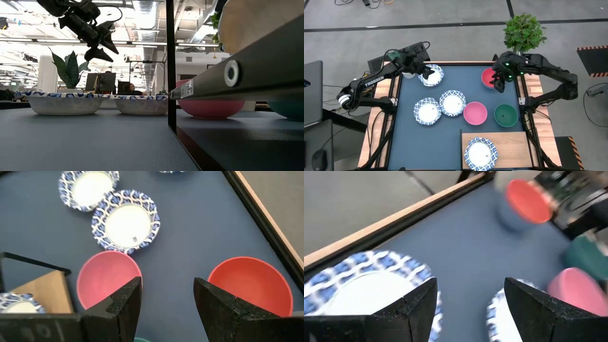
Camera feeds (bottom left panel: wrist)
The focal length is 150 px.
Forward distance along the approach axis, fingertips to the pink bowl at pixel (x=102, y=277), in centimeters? Roughly 25.1 cm
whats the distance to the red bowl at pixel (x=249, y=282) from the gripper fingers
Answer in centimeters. Roughly 31.3 cm
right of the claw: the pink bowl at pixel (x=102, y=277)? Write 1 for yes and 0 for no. 0
